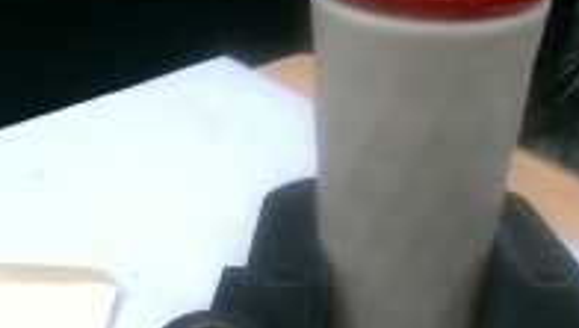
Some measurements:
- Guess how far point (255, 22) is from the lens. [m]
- 1.346 m.
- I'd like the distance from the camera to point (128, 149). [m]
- 0.444 m.
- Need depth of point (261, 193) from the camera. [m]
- 0.401 m.
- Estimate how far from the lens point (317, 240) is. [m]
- 0.088 m.
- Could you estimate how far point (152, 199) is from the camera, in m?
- 0.396 m.
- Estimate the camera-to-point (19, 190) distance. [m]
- 0.403 m.
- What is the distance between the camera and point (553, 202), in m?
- 0.424 m.
